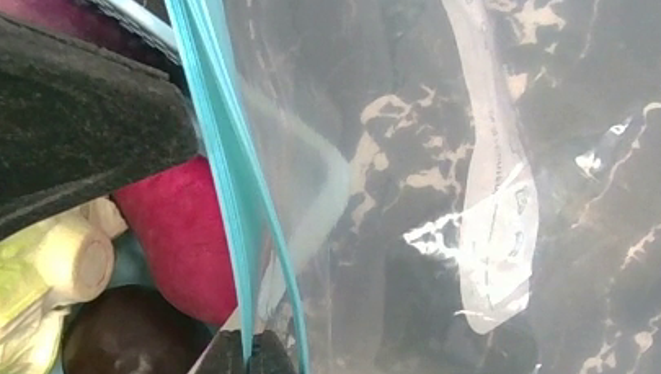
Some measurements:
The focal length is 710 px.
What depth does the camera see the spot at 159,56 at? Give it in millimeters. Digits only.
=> 318
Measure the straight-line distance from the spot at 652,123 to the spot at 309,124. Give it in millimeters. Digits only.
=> 143
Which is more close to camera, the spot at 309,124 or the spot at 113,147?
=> spot at 113,147
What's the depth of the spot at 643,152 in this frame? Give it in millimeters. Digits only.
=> 311
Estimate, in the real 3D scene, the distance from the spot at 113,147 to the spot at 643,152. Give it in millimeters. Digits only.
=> 268
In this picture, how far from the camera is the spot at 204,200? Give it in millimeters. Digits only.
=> 294
